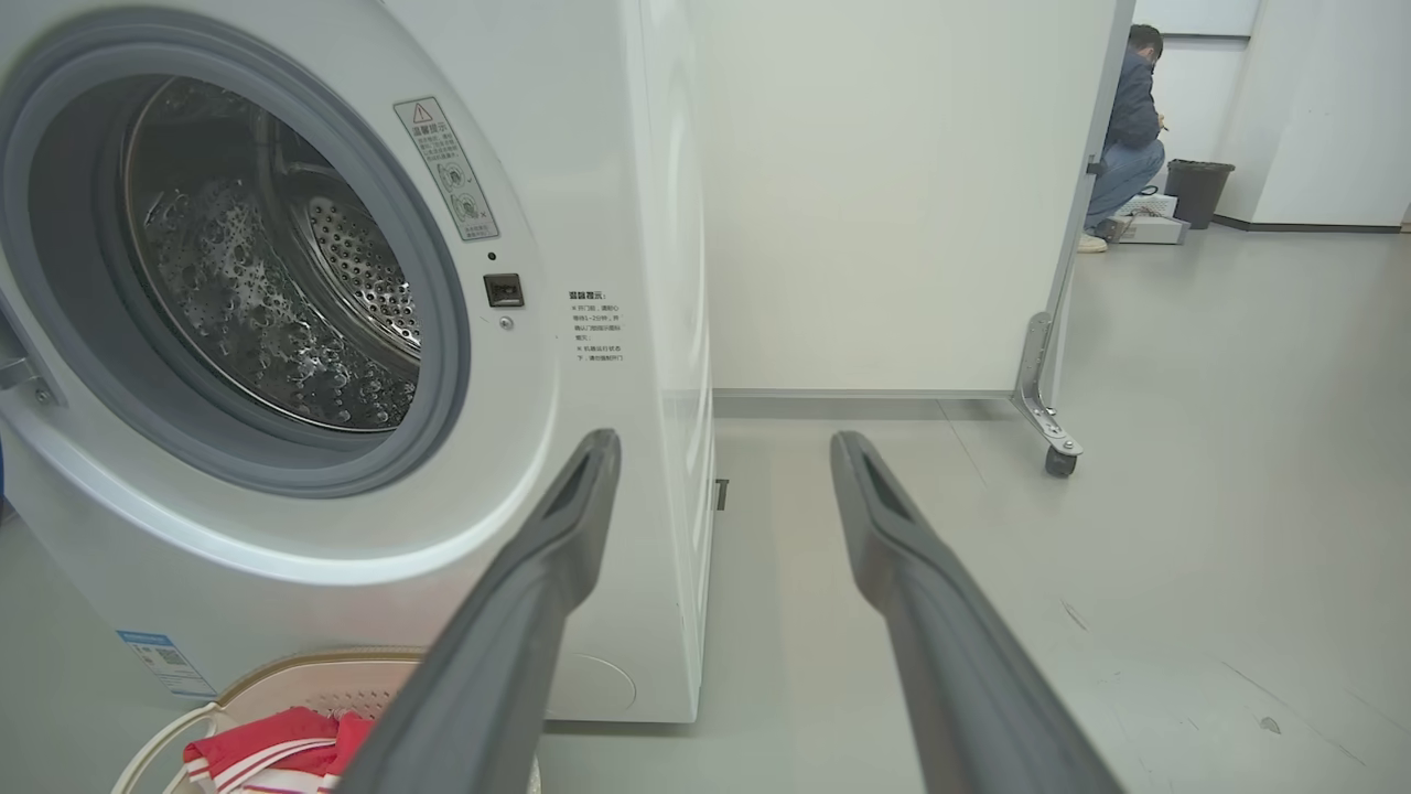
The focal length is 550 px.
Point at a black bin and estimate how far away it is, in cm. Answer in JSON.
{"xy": [1197, 178], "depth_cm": 214.7}
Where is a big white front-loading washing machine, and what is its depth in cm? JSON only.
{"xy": [355, 279], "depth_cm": 59.7}
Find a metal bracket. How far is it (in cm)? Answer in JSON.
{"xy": [1026, 398], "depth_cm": 87.7}
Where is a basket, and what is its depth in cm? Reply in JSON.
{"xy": [335, 682], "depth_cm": 42.4}
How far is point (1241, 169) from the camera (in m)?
2.166
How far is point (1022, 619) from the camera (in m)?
0.567
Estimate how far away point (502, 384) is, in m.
0.326
